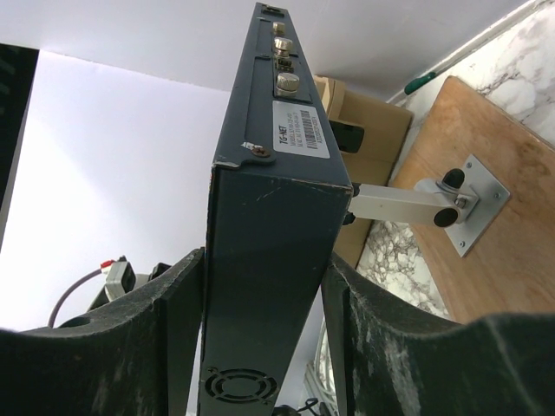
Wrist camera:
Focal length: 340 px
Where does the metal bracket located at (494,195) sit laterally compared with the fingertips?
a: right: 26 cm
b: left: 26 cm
a
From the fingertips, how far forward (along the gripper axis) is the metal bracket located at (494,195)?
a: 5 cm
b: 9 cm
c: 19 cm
c
